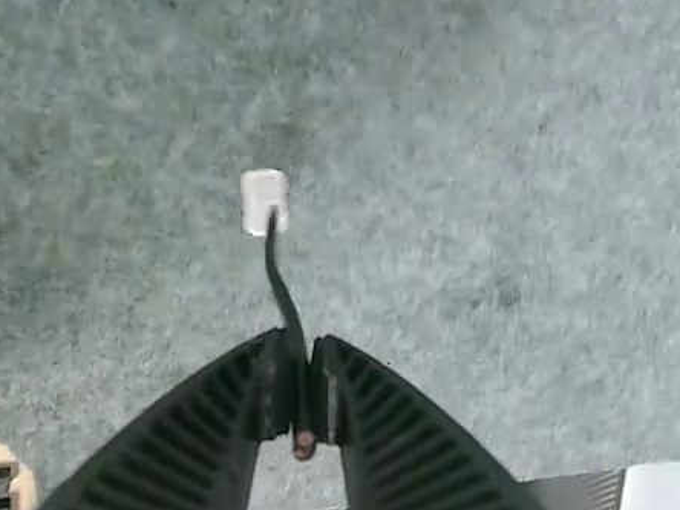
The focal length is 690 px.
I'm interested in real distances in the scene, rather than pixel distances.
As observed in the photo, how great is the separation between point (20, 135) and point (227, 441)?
0.564ft

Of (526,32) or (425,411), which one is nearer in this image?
(425,411)

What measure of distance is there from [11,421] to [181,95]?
135 mm

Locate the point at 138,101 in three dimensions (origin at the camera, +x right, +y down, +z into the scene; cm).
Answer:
(-7.1, -5.4, 24.4)

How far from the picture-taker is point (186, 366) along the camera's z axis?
0.906ft

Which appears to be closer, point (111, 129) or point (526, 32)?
point (111, 129)

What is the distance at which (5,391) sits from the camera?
0.254m

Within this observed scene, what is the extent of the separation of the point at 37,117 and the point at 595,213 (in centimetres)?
25.0

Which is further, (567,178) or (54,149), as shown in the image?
(567,178)

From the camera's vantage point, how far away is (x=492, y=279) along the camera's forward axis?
1.062 ft

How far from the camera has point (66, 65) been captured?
232 millimetres

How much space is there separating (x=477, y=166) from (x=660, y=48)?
109mm

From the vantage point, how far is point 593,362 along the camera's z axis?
362mm

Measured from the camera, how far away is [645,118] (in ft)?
1.099

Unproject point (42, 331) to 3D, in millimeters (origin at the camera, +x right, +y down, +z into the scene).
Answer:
(-108, 28, 252)

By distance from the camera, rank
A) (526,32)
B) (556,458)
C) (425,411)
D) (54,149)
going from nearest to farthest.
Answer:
(425,411)
(54,149)
(526,32)
(556,458)

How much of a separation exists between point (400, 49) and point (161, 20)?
0.310 feet

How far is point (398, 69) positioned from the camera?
0.280 meters

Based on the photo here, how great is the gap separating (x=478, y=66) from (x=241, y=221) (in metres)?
0.120

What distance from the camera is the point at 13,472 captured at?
263 mm

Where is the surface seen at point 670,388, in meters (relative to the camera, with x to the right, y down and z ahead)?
(0.181, 0.073, 0.389)

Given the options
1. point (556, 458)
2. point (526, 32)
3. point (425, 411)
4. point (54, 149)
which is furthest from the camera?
point (556, 458)

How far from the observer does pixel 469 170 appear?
1.000 ft
